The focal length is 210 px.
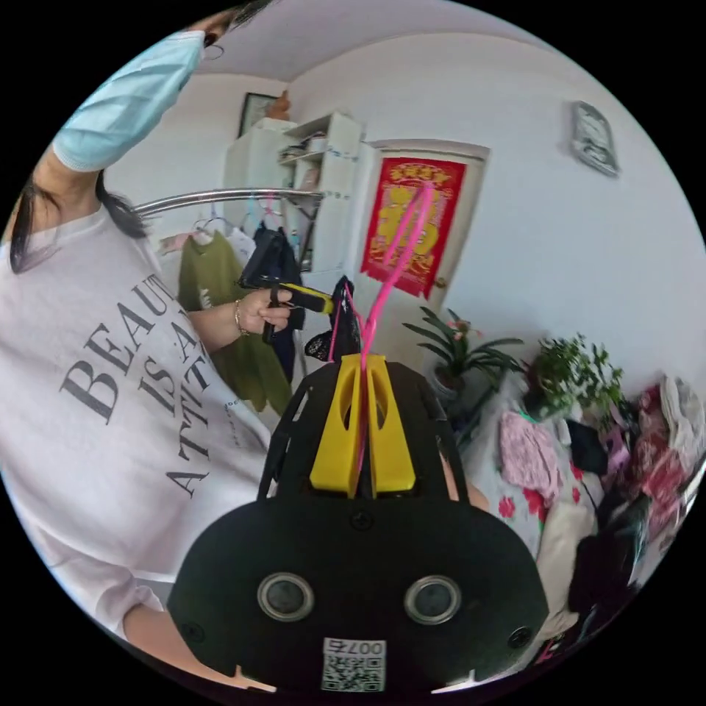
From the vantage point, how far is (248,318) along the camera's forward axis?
1.093 ft
